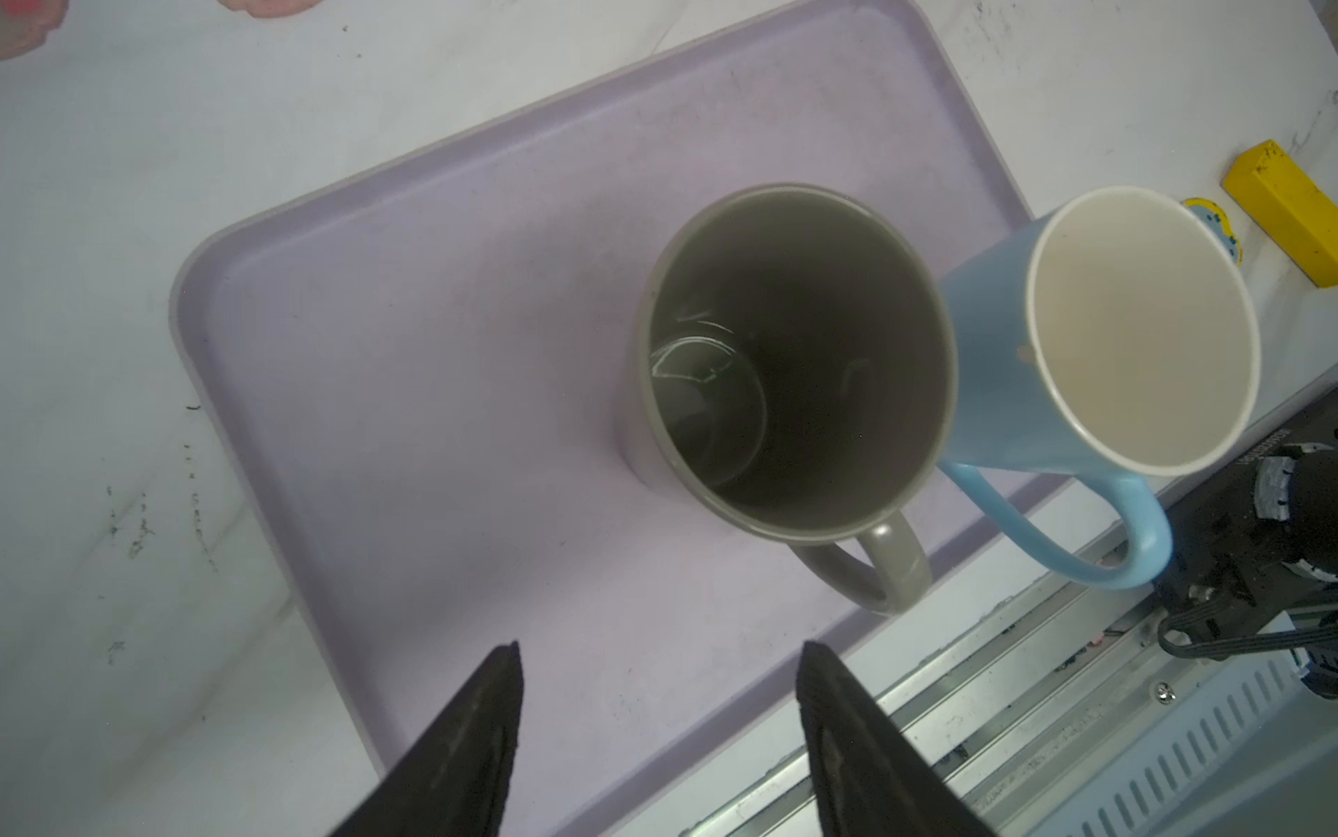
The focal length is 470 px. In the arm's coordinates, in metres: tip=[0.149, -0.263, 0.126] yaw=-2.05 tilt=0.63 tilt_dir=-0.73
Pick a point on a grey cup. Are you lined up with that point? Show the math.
Grey cup: at (755, 399)
Going straight down, the gripper lands at: (617, 570)
Gap right in the image ≈ 0.063 m
Gap up in the image ≈ 0.072 m
Image right, in the arm's axes = (cos(yaw), sin(yaw)) = (cos(-2.05), sin(-2.05)) = (-0.461, -0.887)
Image up, in the arm's axes = (-sin(yaw), cos(yaw)) = (0.887, -0.461)
Move = gap right × image right + gap up × image up = 0.063 × (-0.461, -0.887) + 0.072 × (0.887, -0.461) = (0.035, -0.089) m
Target = tip + move = (0.149, -0.263) + (0.035, -0.089) = (0.184, -0.352) m
Length of the move = √(0.035² + (-0.089)²) = 0.096 m
Lined up (within 0.02 m)? 0.096 ≥ 0.02, so no
